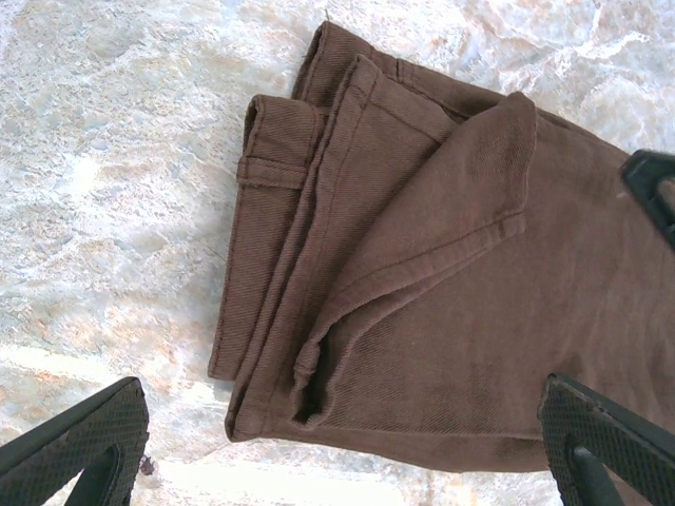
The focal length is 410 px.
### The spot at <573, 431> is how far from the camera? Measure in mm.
81 mm.

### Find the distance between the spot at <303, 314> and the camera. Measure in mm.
216 mm.

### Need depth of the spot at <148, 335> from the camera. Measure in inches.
8.3 in.

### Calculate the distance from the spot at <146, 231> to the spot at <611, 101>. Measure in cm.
36.6 cm.

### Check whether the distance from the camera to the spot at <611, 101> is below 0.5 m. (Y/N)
Y.

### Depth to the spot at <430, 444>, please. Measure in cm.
25.9 cm.

